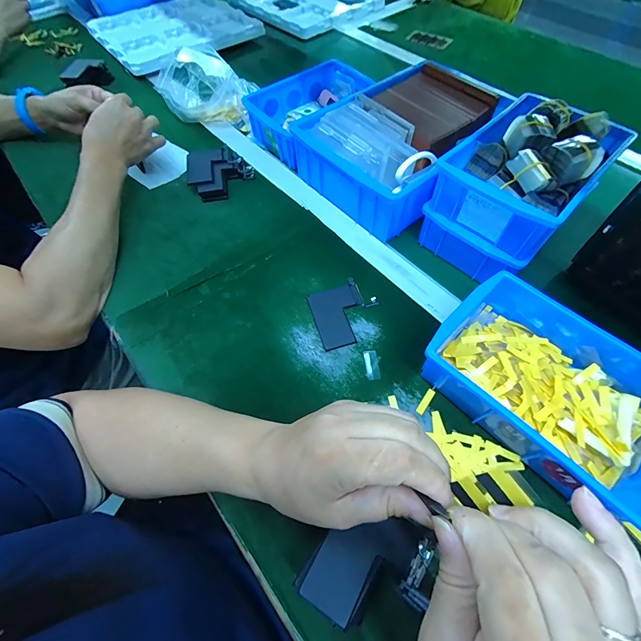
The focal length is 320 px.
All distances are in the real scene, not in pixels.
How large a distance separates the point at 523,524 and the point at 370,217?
0.365 meters

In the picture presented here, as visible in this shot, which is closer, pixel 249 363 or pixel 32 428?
pixel 32 428

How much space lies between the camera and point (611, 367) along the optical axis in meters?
0.313

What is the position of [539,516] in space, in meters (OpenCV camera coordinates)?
(0.095, 0.085, 0.139)

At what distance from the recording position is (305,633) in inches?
9.50

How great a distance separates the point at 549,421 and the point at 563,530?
0.637ft

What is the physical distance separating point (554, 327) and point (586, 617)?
0.291 m

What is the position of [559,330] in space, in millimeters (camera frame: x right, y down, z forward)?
(249, 10, 334)

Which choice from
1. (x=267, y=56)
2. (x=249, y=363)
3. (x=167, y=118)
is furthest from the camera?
(x=267, y=56)

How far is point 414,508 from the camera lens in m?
0.171

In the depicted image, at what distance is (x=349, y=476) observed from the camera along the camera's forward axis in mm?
159

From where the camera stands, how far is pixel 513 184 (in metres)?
0.338

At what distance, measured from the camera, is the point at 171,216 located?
0.472 meters

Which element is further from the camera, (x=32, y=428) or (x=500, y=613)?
(x=32, y=428)

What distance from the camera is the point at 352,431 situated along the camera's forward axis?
0.170 m

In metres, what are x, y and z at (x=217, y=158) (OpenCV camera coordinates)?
(-0.159, -0.251, 0.497)

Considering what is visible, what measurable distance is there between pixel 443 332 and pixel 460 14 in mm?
1048

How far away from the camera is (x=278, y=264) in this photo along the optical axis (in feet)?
1.388

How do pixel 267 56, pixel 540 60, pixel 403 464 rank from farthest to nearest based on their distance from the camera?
1. pixel 267 56
2. pixel 540 60
3. pixel 403 464

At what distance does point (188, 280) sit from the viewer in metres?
0.408

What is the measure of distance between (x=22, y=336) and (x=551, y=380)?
53.0 cm

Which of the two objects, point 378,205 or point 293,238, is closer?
point 378,205

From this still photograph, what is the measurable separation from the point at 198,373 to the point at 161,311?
98 mm
